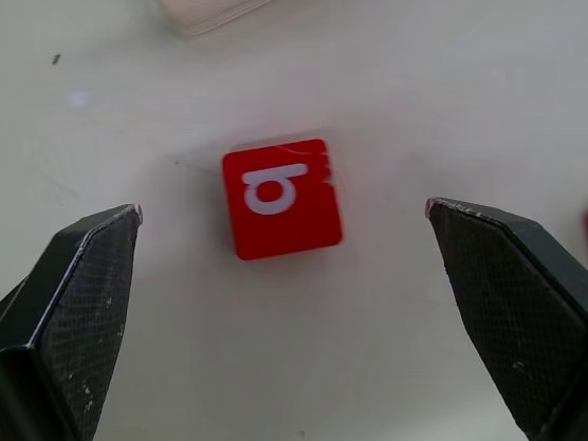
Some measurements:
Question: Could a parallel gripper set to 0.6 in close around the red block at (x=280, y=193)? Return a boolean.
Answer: false

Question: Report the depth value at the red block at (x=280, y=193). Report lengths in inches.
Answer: 4.3 in

